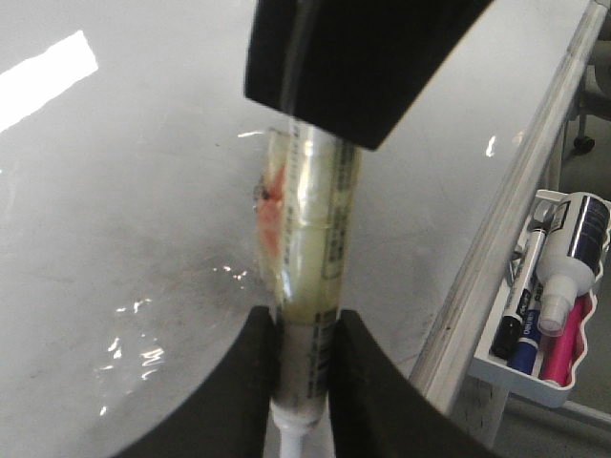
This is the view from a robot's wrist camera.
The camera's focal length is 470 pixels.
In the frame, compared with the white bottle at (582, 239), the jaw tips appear lower.
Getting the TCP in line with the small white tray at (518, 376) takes 15.7cm to the right and 16.2cm down.
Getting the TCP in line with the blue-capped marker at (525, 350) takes 17.0cm to the right and 15.6cm down.
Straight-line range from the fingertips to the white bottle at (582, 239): 35.7cm.
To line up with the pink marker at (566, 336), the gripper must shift right.
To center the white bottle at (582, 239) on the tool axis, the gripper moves 23.1cm to the right and 8.8cm down.
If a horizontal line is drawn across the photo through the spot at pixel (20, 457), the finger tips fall above it.
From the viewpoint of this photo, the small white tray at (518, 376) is 34.5cm away.
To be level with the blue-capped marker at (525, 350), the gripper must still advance 20.2cm.
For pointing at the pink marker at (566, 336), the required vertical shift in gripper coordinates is down.
